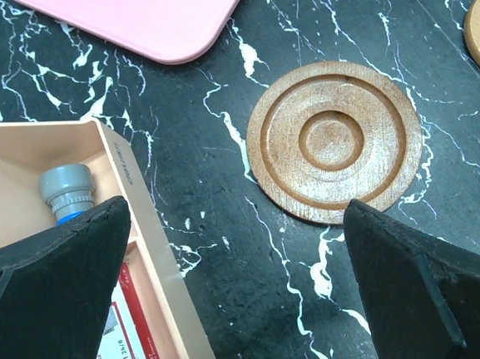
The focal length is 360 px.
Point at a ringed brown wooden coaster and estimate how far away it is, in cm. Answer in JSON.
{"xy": [334, 134], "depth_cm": 23.5}
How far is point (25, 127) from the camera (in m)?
0.202
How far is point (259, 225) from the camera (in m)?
0.231
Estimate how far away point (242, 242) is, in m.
0.230
